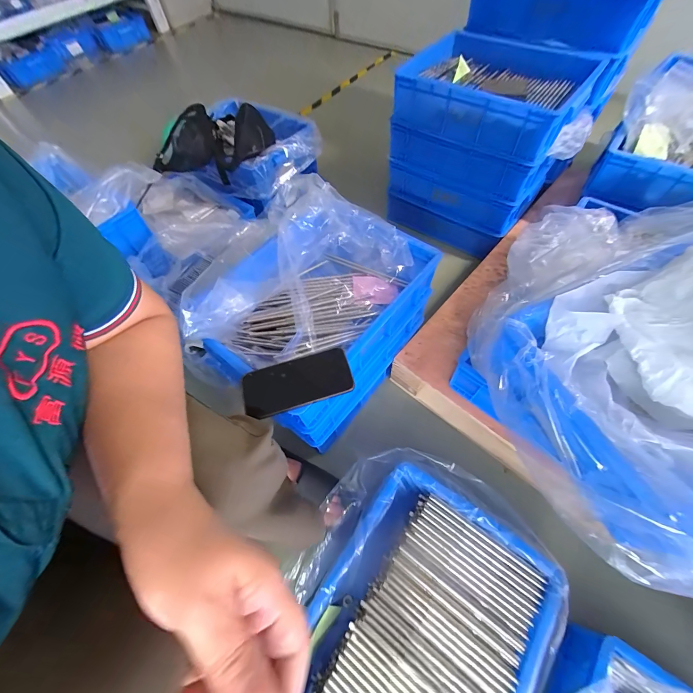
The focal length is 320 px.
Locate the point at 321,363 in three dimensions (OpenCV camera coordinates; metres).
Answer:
(-0.039, 0.026, 0.486)

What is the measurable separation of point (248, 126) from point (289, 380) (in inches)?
38.73

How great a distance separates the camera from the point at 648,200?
70.5cm

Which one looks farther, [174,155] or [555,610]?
[174,155]

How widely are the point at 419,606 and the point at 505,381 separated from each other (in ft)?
1.25

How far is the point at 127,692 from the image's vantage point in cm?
23.7

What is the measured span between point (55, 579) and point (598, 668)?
0.70 metres

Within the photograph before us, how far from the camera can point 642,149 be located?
70.1 cm

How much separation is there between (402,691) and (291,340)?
22.07 inches

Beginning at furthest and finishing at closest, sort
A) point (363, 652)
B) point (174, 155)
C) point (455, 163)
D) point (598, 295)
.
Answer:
point (174, 155) > point (455, 163) > point (363, 652) > point (598, 295)

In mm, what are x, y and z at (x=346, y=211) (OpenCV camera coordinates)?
(0, -267, 625)

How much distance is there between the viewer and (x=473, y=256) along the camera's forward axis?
98.2 centimetres

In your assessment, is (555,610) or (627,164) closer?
(555,610)

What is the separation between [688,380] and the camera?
0.37m

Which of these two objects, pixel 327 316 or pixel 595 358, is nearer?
pixel 595 358

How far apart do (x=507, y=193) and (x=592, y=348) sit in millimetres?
494

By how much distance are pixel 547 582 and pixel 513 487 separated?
0.732ft

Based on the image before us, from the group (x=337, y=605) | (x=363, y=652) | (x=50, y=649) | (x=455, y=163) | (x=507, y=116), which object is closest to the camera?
(x=50, y=649)

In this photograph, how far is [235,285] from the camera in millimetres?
540

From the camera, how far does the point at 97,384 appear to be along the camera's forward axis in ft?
0.79

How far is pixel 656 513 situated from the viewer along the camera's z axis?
0.31 meters

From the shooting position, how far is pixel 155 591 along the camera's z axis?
15.7cm

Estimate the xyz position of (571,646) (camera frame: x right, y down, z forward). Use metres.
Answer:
(0.368, 0.491, 0.517)
